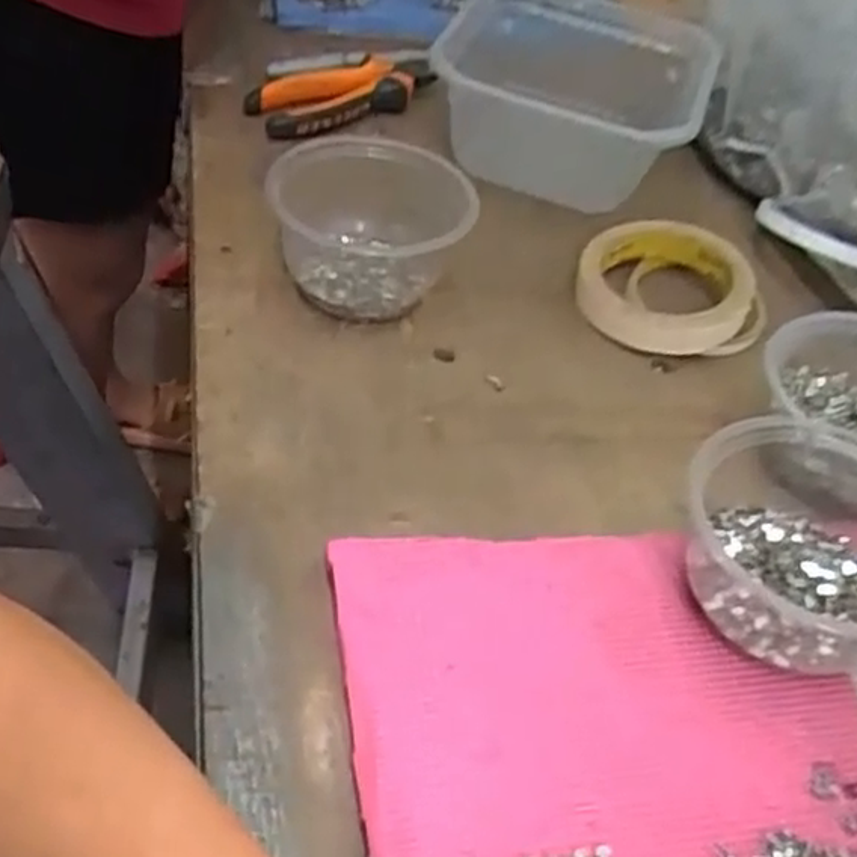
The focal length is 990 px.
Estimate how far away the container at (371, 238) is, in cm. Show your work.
Edges: (266, 201), (480, 201)
Actual span across the view ≈ 12.4 cm
Span in pixels = 480 − 266 = 214 px
Depth = focal length × actual span / span in pixels = 990 × 12.4 / 214 = 57.4 cm
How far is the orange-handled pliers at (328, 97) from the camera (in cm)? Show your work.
Edges: (244, 113), (436, 78)
Actual span across the view ≈ 14.1 cm
Span in pixels = √((436 − 244)² + (113 − 78)²) = 195 px
Depth = focal length × actual span / span in pixels = 990 × 14.1 / 195 = 71.6 cm
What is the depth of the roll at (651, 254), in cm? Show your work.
Edges: (575, 294), (759, 294)
Actual span across the view ≈ 11.1 cm
Span in pixels = 759 − 575 = 184 px
Depth = focal length × actual span / span in pixels = 990 × 11.1 / 184 = 59.7 cm
